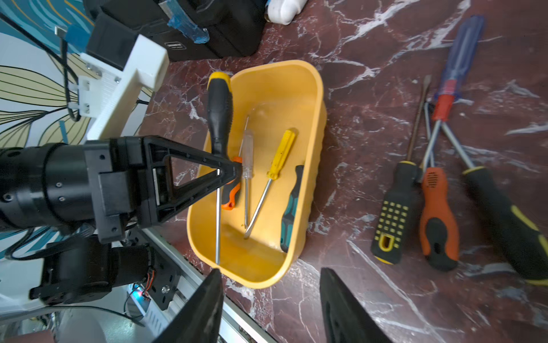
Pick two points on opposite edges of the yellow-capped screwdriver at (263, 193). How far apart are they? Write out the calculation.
Real size ≈ 16.0 cm
Edges: (245, 238), (291, 130)
Size in the image = √((291 - 245)² + (238 - 130)²) = 117 px
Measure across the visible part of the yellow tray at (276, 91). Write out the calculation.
Real size ≈ 24.3 cm
Edges: (236, 281), (277, 63)
Size in the image = √((277 - 236)² + (281 - 63)²) = 222 px
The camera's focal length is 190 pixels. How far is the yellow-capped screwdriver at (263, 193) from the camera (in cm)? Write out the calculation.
Distance from the camera = focal length × real size / size in the image = 190 × 16.0 / 117 = 26.0 cm
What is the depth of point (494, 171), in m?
0.17
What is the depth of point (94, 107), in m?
0.15
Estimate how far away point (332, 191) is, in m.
0.24
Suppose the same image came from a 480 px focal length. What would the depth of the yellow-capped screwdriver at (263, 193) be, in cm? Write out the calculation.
Distance from the camera = focal length × real size / size in the image = 480 × 16.0 / 117 = 65.6 cm
